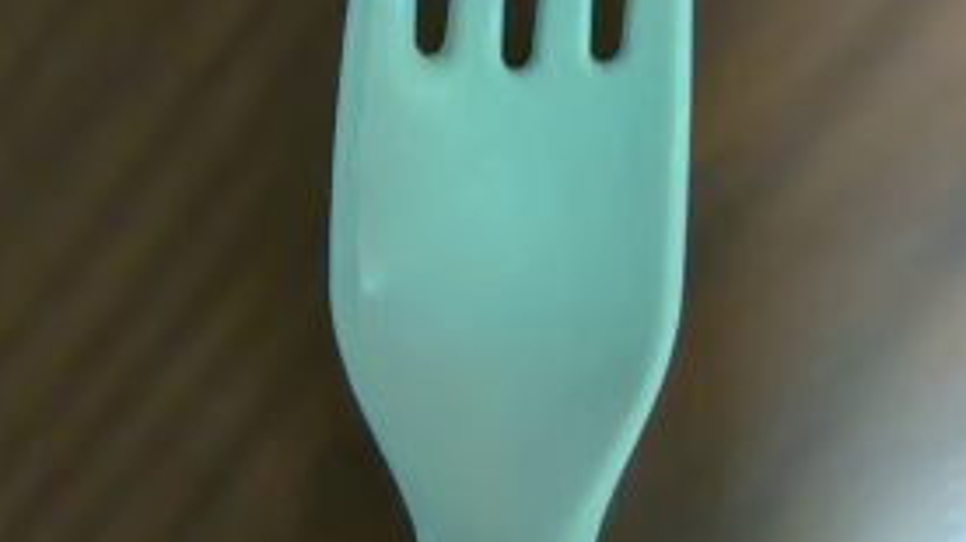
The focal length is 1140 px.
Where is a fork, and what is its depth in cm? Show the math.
Position in the image: (512, 166)
Edges: (356, 387), (654, 398)
Size in the image = √((654 − 356)² + (398 − 387)²) = 298 px
Real size ≈ 2.1 cm
Distance from the camera = focal length × real size ÷ size in the image = 1140 × 2.1 ÷ 298 = 8.0 cm
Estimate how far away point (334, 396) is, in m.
0.091
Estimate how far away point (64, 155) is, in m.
0.088
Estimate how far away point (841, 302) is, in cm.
8.5
